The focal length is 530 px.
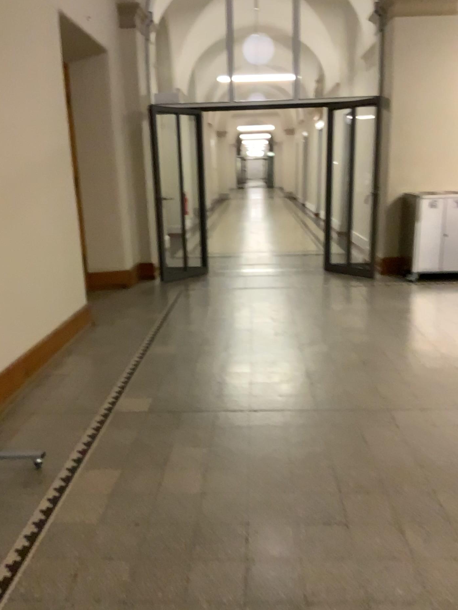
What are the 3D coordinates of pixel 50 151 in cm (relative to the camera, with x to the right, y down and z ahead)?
(-131, -113, 387)

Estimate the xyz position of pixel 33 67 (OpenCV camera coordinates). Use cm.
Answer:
(-133, -162, 359)

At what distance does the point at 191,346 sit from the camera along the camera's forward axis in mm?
4283

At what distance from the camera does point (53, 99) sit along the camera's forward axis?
13.0 feet

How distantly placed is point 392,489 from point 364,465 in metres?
0.22

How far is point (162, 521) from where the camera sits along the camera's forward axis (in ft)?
7.09

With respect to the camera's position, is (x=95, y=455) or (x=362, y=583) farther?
(x=95, y=455)

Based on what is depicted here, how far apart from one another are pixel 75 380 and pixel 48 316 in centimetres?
54

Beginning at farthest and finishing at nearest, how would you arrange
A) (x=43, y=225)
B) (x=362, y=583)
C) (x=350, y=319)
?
(x=350, y=319) > (x=43, y=225) > (x=362, y=583)

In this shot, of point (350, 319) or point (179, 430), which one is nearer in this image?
point (179, 430)

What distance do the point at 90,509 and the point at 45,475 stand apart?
1.26 ft

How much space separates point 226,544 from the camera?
2023 mm

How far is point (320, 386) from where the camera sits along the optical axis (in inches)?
136

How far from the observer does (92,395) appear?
3.39 meters

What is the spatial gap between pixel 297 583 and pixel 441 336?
3.04 m

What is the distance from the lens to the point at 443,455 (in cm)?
258

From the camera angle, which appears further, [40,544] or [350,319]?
[350,319]

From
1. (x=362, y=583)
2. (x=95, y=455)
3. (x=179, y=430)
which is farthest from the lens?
(x=179, y=430)

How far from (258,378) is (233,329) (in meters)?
1.12

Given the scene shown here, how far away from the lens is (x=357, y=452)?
104 inches

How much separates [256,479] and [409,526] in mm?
682

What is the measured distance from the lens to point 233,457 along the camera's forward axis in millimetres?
2622

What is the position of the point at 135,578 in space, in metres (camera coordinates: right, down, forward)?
(-0.33, 0.96, 1.87)
